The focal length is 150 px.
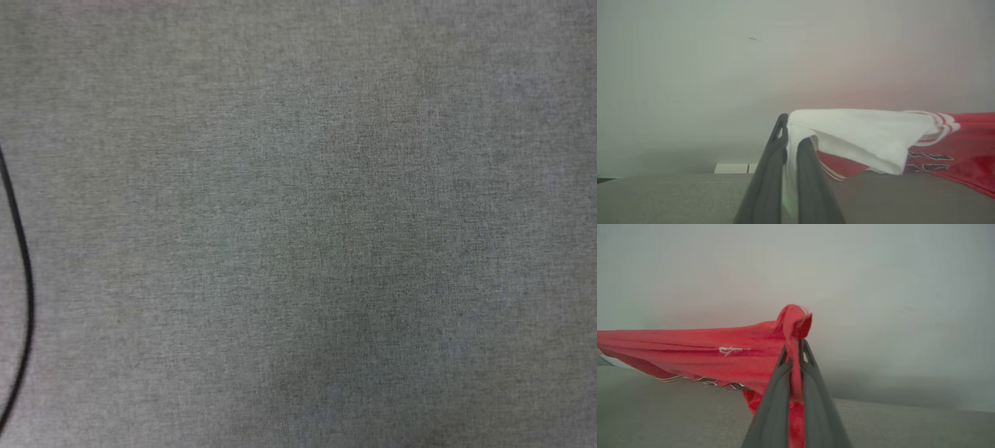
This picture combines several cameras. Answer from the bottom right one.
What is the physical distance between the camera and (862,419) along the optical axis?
240 mm

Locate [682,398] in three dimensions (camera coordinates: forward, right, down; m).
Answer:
(0.292, -0.221, 0.126)

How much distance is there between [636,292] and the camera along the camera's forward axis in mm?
287

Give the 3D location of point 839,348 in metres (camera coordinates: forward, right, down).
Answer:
(0.304, 0.088, 0.028)

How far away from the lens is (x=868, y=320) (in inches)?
9.89

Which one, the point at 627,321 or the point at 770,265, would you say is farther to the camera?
the point at 627,321

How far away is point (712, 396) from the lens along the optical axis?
0.983 feet

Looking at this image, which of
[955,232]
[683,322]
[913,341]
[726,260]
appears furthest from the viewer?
[683,322]

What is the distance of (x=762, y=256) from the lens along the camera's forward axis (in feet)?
0.688

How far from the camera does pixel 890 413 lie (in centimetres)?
25.1

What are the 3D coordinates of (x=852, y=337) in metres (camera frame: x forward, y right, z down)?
(0.279, 0.104, 0.004)

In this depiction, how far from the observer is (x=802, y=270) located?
0.215 meters

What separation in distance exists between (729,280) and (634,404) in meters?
0.315

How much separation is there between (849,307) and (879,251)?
85 millimetres

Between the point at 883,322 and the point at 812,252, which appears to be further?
the point at 883,322

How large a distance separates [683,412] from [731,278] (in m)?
0.246

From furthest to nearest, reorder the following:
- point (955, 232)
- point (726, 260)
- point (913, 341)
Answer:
point (913, 341) → point (726, 260) → point (955, 232)

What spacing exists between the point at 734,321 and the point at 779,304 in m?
0.103

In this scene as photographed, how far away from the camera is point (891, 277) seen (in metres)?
0.203

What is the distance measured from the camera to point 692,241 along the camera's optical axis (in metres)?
0.210

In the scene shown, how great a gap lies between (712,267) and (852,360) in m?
0.306

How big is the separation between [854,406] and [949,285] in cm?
23.4

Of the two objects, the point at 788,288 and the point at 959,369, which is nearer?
the point at 788,288
